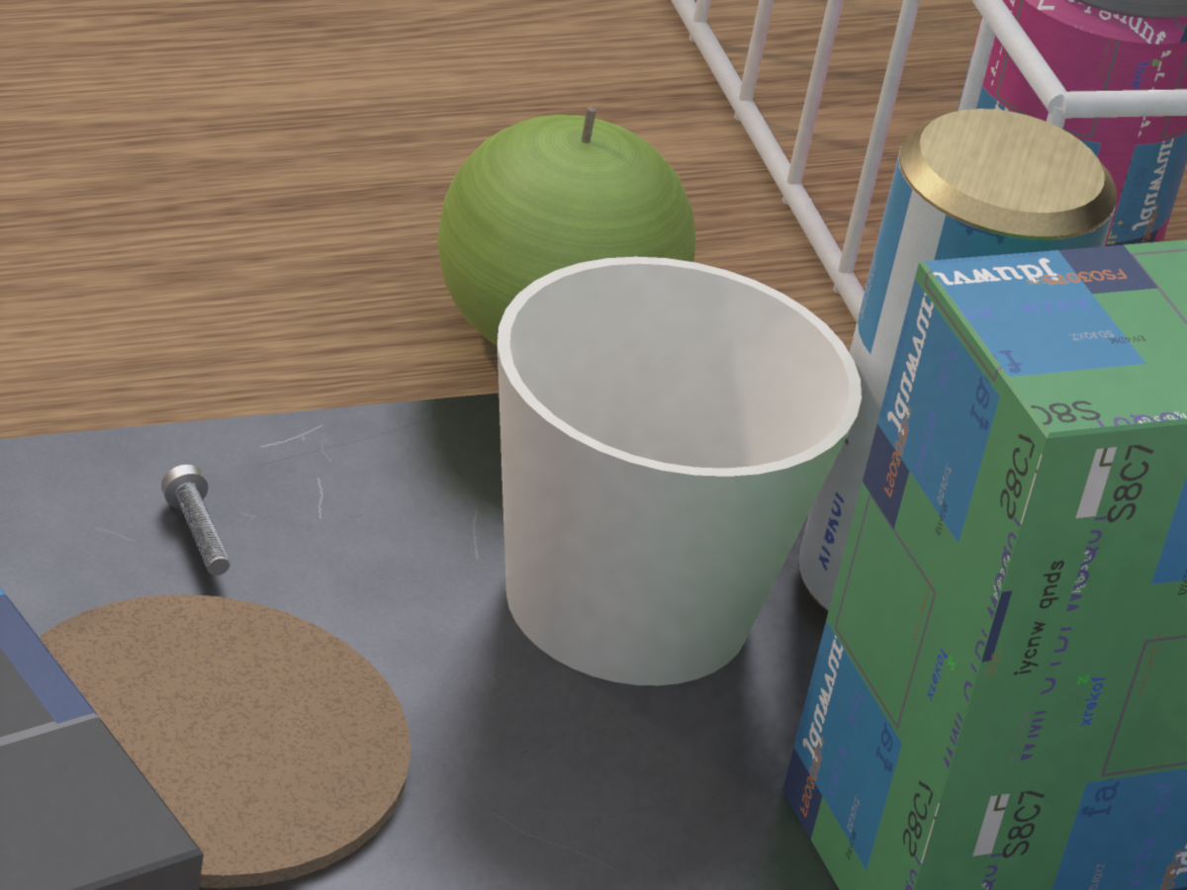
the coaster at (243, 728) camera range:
33.8 inches
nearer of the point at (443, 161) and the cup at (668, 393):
the cup at (668, 393)
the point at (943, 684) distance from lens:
31.2 inches
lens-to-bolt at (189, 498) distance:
36.1 inches
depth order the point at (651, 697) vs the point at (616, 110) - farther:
the point at (616, 110)
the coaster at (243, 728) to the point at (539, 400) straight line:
4.6 inches
